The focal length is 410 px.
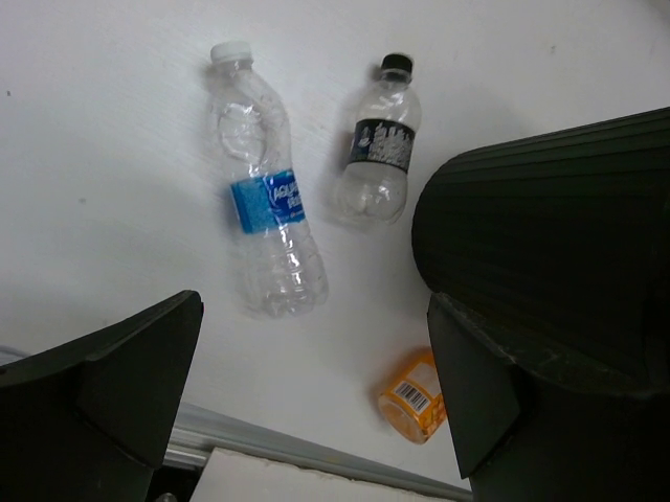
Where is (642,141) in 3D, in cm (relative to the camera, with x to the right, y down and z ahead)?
(17.5, -6.3, 22.6)

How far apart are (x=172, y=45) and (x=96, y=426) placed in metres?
0.338

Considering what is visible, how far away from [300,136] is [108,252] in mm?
199

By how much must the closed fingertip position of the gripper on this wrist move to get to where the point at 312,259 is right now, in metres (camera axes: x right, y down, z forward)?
(-0.008, -0.012, 0.222)

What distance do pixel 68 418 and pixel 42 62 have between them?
1.106 ft

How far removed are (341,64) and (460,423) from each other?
1.180 ft

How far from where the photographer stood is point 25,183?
12.46 inches

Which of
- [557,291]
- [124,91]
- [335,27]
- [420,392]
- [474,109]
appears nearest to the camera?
[557,291]

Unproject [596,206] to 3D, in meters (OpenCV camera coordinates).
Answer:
(0.153, -0.027, 0.231)

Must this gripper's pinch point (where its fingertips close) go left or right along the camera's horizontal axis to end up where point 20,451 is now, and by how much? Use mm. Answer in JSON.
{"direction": "left", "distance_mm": 43}

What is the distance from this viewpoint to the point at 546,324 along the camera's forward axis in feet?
0.892

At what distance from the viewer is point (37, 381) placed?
0.068 meters

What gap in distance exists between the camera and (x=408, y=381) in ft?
1.400

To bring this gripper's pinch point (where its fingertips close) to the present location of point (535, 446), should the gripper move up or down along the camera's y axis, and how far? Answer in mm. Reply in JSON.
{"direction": "down", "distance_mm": 17}

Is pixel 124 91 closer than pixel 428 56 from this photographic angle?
Yes

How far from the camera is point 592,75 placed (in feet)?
1.662

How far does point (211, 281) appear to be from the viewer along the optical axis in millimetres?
379

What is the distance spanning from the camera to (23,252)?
0.323 metres

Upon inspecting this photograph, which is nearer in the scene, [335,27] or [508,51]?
[335,27]

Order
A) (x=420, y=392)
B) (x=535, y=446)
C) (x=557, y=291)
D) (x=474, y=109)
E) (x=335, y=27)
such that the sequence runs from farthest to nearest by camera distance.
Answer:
(x=474, y=109) → (x=420, y=392) → (x=335, y=27) → (x=557, y=291) → (x=535, y=446)

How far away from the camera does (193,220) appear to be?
0.365 meters

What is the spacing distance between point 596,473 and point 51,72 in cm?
39.4

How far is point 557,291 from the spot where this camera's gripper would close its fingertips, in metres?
0.182

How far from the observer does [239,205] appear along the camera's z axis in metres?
0.332

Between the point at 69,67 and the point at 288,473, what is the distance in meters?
0.427

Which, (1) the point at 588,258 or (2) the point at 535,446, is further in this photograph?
(1) the point at 588,258

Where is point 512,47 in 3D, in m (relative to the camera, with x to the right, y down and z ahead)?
(0.208, -0.233, 0.457)
